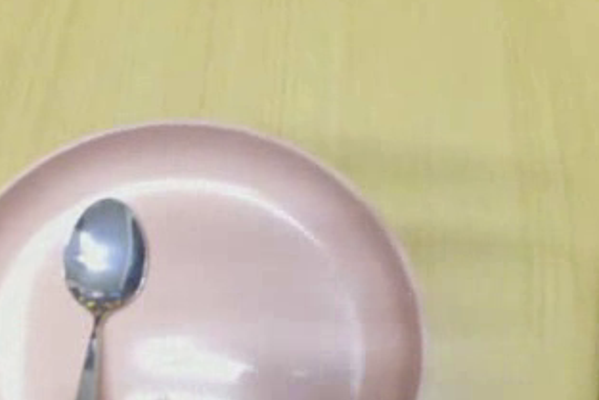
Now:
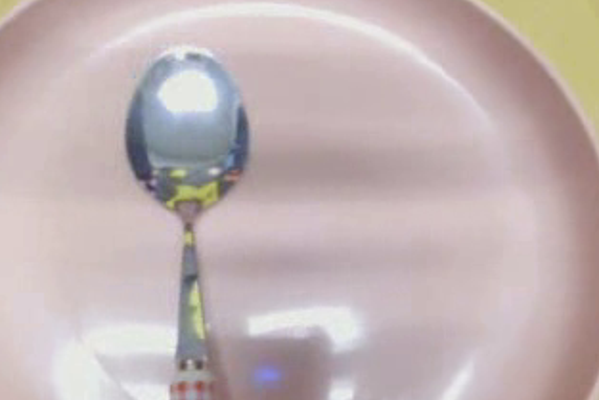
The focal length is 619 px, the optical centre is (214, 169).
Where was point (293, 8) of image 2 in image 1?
[232, 183]
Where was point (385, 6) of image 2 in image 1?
[299, 192]
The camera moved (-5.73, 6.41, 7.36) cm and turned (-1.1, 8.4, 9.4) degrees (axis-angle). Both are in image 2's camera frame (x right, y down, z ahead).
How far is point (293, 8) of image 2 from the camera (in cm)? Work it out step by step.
Match in image 1: (232, 183)
Lens distortion: too large to triangulate
Estimated depth ≈ 19.5 cm
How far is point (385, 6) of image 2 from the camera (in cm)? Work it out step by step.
Match in image 1: (299, 192)
Lens distortion: too large to triangulate
Estimated depth ≈ 19.0 cm
